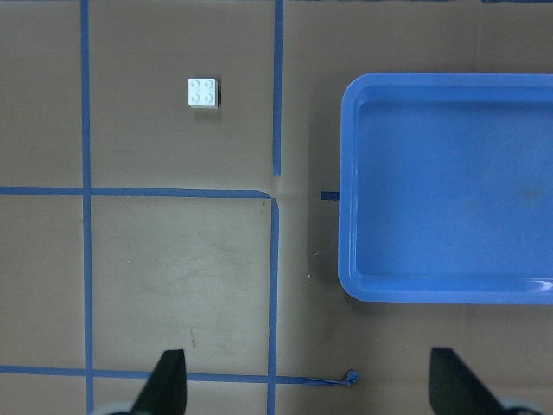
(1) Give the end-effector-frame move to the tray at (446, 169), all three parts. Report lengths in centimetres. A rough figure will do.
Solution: Approximately 19 centimeters to the right, 7 centimeters up and 34 centimeters forward.
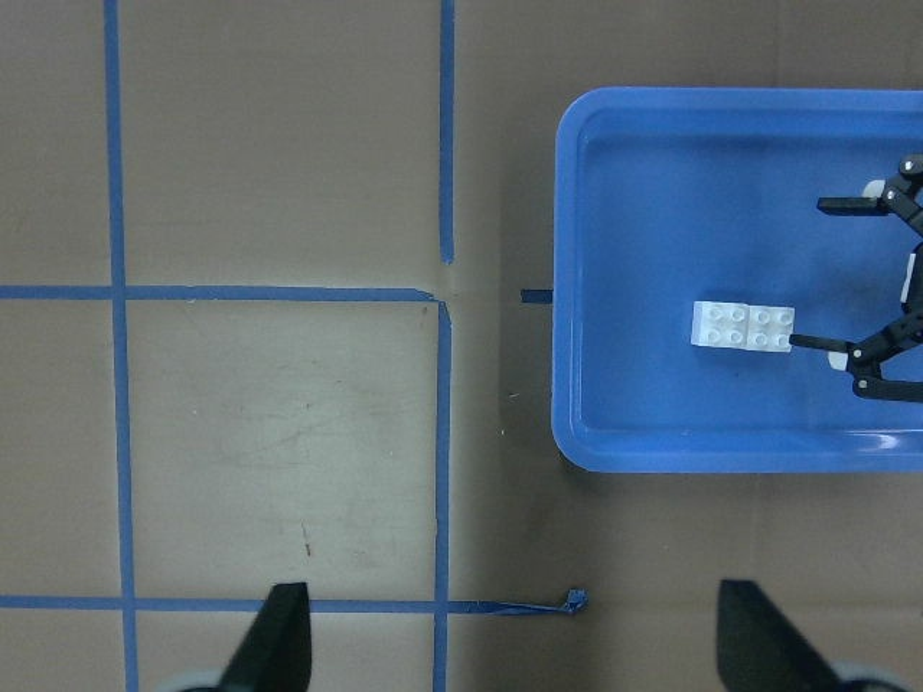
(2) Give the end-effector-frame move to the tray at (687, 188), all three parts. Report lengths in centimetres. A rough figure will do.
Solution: Approximately 15 centimeters to the right, 14 centimeters up and 35 centimeters forward.
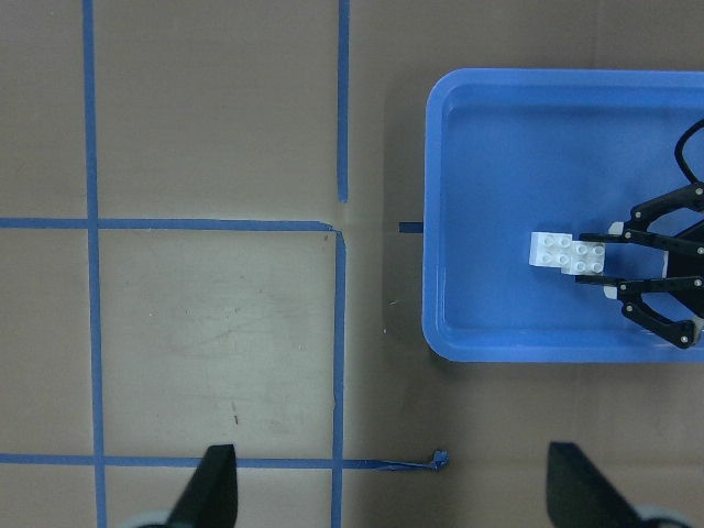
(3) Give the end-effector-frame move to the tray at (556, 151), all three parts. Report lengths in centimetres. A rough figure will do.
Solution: Approximately 18 centimeters to the right, 13 centimeters up and 35 centimeters forward.
